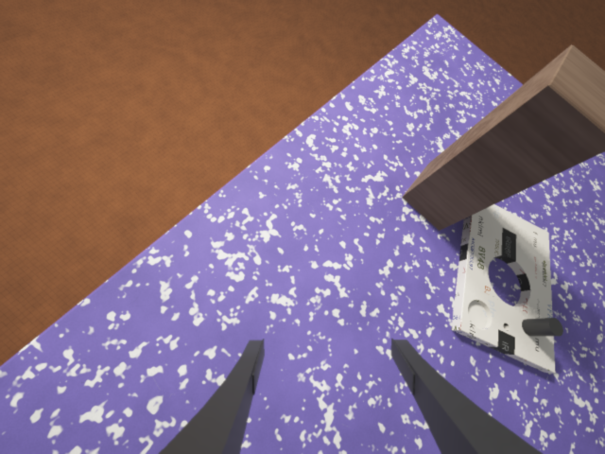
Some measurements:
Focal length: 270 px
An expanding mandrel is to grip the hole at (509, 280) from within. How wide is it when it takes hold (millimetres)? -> 49 millimeters.
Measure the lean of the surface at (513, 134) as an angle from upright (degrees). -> 0 degrees.
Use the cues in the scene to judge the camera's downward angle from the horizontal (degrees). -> 64 degrees.
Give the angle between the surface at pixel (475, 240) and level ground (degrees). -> 0 degrees.
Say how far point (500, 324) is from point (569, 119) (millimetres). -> 171 millimeters.
